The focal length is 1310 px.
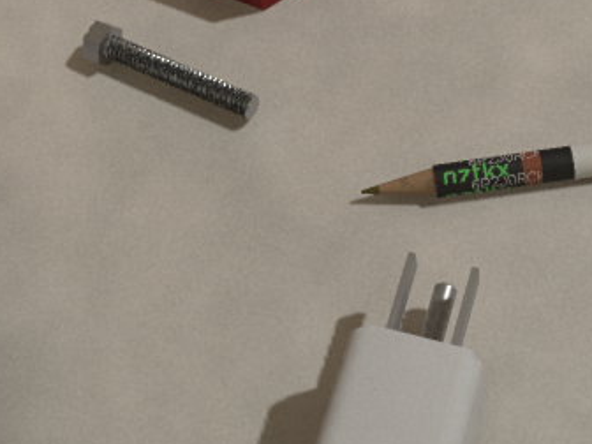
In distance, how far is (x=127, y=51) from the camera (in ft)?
1.002

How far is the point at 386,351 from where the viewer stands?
9.54 inches

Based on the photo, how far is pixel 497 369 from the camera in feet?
0.881

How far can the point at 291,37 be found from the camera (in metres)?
0.309

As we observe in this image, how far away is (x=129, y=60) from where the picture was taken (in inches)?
12.04

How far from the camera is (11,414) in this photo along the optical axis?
279 millimetres

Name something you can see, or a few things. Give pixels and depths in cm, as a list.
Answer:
- bolt (164, 69): 30.2 cm
- charger (399, 432): 23.6 cm
